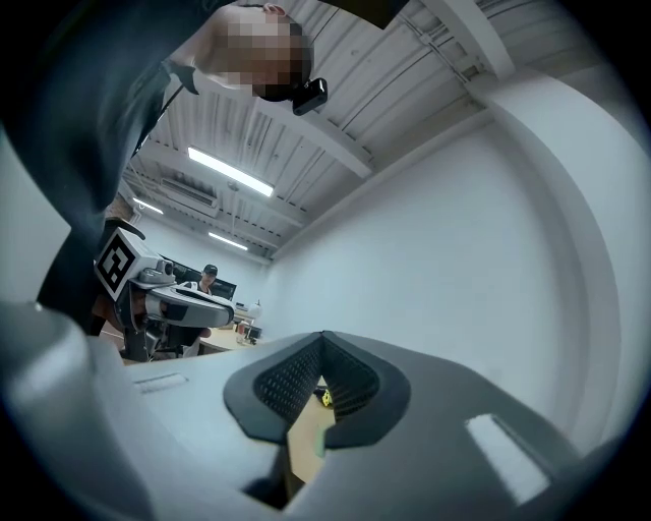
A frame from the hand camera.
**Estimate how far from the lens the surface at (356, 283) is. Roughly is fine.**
1.3 m

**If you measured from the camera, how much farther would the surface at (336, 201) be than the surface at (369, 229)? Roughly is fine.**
0.6 m

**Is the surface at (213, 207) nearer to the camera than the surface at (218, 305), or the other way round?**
The surface at (218, 305)

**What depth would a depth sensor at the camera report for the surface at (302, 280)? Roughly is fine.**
2.2 m

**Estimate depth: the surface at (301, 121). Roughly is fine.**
1.2 m

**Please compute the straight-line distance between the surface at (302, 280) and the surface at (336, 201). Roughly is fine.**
1.2 m

